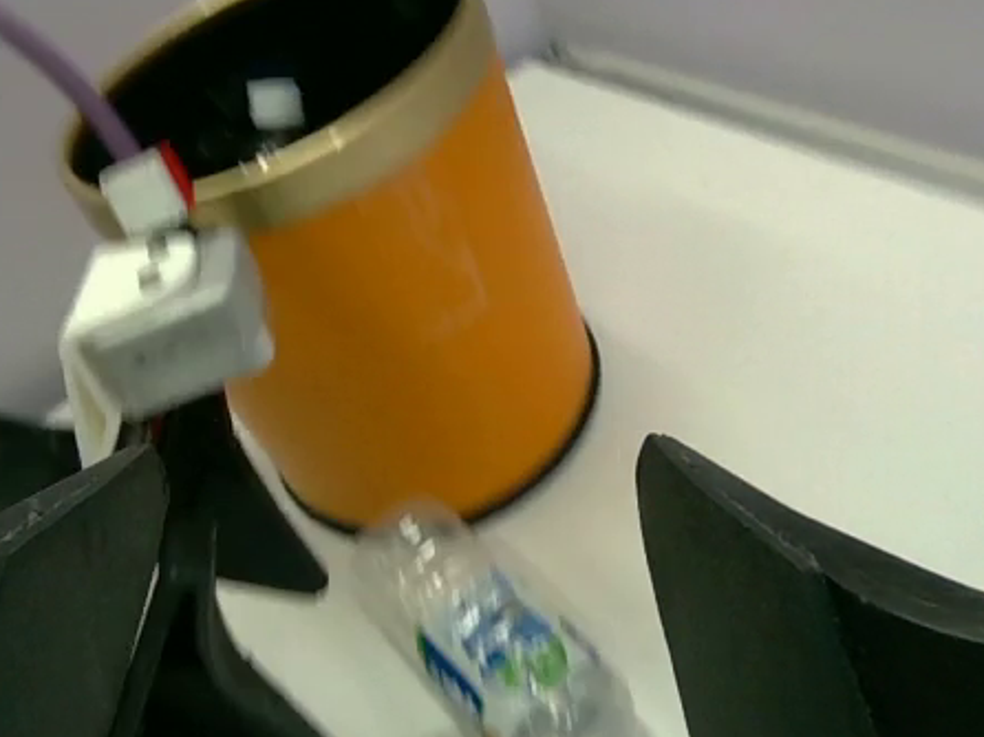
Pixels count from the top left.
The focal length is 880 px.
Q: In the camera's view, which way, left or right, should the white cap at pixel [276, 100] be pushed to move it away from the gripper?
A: Left.
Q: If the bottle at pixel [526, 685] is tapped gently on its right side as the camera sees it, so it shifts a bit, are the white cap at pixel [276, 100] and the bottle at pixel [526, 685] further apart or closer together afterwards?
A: Closer together.
